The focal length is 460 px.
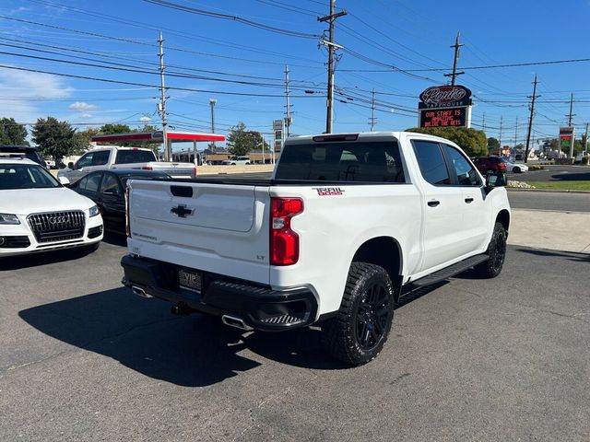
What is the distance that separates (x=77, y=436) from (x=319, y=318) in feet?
5.63

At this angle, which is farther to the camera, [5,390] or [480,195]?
[480,195]

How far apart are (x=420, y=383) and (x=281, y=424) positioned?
1.19 m

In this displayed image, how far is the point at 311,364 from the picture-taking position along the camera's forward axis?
12.8ft

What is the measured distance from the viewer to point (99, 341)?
14.3 ft

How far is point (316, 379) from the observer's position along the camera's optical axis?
3.62 meters

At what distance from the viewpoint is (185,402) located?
3.27m

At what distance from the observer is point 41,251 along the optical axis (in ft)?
23.0

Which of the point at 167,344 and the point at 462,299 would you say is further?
the point at 462,299

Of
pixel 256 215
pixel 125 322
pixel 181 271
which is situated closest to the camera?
pixel 256 215

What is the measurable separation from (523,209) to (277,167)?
12.7 metres

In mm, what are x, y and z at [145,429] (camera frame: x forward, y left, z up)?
(2939, 952, -1326)

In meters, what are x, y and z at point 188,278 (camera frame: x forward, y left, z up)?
(3.71, 0.85, -0.46)

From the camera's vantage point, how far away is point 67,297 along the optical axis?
567 cm

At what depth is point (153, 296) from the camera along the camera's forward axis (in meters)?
3.95

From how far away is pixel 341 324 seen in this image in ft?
11.7

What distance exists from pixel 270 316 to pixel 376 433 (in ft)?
3.26

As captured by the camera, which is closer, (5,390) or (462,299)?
(5,390)

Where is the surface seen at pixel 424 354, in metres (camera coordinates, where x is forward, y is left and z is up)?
(4.11, -1.15, -1.18)

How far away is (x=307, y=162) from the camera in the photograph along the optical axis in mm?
5234

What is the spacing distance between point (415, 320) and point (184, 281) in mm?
2575

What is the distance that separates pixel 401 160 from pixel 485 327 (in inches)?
76.4

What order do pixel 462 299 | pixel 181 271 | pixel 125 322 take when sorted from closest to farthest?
pixel 181 271 < pixel 125 322 < pixel 462 299
